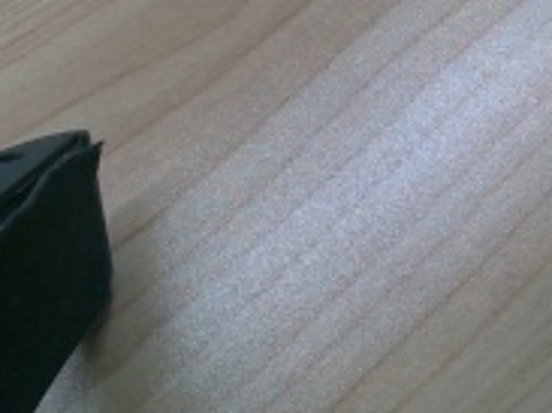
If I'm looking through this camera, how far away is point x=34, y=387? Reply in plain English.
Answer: Point x=34, y=387 lies at roughly 78 mm from the camera.
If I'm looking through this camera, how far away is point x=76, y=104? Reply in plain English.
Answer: Point x=76, y=104 lies at roughly 113 mm from the camera.
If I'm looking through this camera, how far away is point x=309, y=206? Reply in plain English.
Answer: Point x=309, y=206 lies at roughly 102 mm from the camera.
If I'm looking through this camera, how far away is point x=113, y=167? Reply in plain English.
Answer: Point x=113, y=167 lies at roughly 109 mm from the camera.
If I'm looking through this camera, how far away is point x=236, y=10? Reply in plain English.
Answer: Point x=236, y=10 lies at roughly 116 mm from the camera.
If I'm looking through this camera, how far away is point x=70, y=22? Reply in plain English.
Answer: Point x=70, y=22 lies at roughly 119 mm from the camera.
